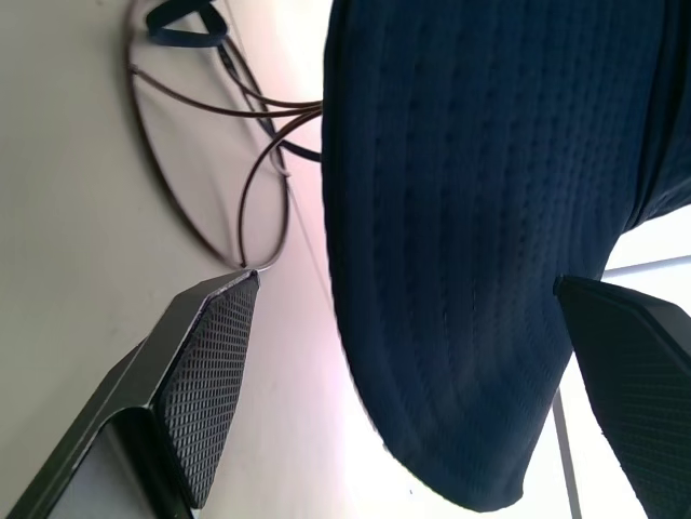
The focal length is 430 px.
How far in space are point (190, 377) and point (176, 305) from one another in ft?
0.049

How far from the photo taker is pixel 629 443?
0.076 meters

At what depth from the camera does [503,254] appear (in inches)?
4.53

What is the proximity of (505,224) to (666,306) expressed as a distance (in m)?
0.044

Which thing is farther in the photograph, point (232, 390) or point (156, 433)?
point (232, 390)

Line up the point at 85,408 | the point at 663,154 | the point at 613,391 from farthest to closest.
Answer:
the point at 663,154 → the point at 613,391 → the point at 85,408

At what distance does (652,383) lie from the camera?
0.070m

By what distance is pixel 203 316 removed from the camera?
0.071 metres

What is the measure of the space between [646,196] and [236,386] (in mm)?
187

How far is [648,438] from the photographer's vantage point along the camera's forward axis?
2.80 inches

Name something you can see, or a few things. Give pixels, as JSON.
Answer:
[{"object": "hat stand", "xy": [232, 162]}]

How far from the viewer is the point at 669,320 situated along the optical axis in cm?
7.1

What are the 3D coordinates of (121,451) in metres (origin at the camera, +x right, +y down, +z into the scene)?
(-0.029, 0.026, 0.057)

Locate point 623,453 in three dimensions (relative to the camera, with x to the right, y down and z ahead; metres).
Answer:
(0.052, 0.036, 0.078)

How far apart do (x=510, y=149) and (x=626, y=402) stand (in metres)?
0.061

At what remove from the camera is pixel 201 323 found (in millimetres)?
70

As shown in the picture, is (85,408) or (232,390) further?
(232,390)

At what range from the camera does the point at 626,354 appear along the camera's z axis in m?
0.077
